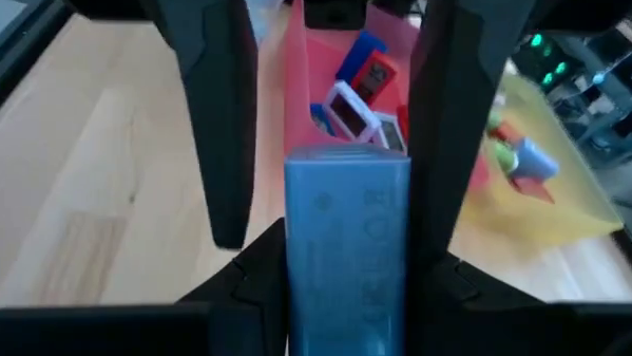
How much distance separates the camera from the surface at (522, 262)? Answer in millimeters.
378 mm
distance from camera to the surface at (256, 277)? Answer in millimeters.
67 mm
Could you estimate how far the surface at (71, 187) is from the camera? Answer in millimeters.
212 mm
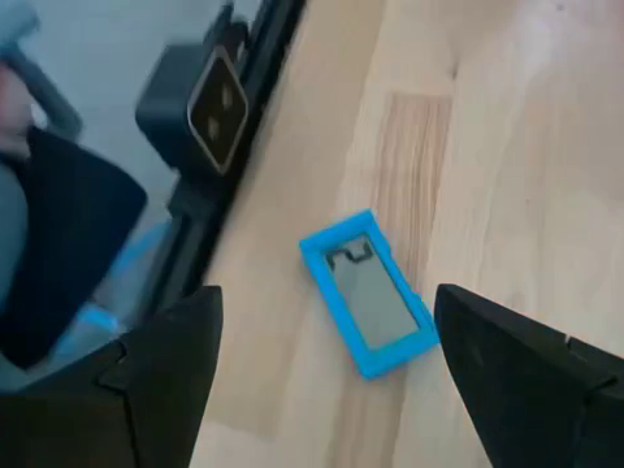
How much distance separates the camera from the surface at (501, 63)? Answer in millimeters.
229 mm
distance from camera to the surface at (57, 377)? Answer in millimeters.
60 mm
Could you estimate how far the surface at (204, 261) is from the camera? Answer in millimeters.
202 mm
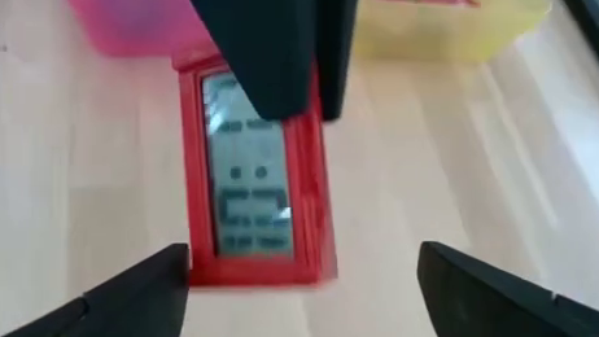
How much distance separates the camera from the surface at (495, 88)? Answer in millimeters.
415 mm
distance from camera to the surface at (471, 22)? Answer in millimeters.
369 mm
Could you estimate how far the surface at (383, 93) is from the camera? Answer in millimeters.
373 mm
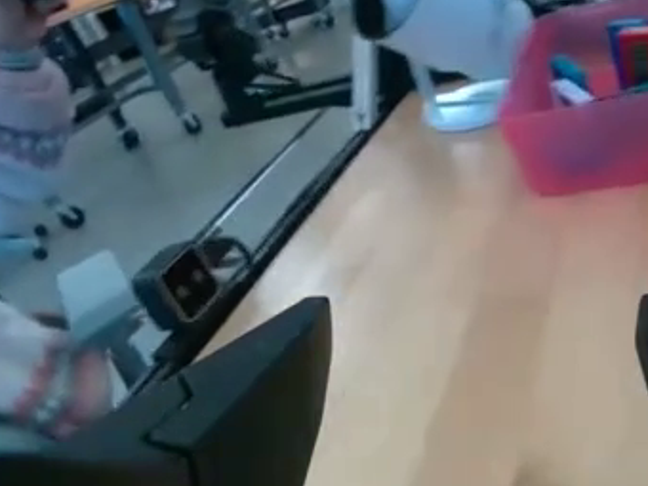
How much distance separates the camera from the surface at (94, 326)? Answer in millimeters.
932 mm
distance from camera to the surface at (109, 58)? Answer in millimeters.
4625 mm
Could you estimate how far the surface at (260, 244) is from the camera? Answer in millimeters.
536 mm
